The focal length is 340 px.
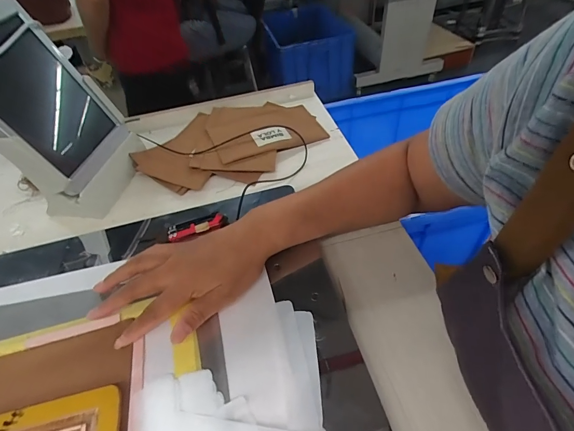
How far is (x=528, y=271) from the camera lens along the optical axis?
0.676 ft

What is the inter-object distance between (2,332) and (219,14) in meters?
1.78

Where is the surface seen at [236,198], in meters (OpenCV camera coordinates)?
(-0.067, -0.022, 0.446)

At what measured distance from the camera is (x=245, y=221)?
13.98 inches

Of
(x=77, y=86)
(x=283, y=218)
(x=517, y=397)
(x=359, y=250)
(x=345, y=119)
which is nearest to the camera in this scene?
(x=517, y=397)

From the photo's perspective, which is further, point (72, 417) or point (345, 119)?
point (345, 119)

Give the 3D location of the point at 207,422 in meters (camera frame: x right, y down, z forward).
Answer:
(-0.064, 0.166, 0.270)

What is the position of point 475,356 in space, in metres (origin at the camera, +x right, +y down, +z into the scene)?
(0.129, 0.097, 0.231)

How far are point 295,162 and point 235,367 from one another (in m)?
0.32

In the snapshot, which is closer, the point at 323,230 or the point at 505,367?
the point at 505,367

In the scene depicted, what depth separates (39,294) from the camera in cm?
36.9

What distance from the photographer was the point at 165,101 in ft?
4.07

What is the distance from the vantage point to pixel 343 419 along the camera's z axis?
49.5cm

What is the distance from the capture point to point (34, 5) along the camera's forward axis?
1295 millimetres

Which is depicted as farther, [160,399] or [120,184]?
[120,184]

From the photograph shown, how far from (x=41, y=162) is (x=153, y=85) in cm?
86.6

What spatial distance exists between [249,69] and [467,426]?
2.16m

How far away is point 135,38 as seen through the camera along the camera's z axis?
1.02 meters

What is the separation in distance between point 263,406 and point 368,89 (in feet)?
7.35

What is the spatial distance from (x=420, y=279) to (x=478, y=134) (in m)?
0.17

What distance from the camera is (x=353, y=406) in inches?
19.85

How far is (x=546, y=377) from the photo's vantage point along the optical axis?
0.18 meters

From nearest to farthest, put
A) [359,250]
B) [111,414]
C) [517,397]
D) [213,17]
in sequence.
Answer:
1. [517,397]
2. [111,414]
3. [359,250]
4. [213,17]
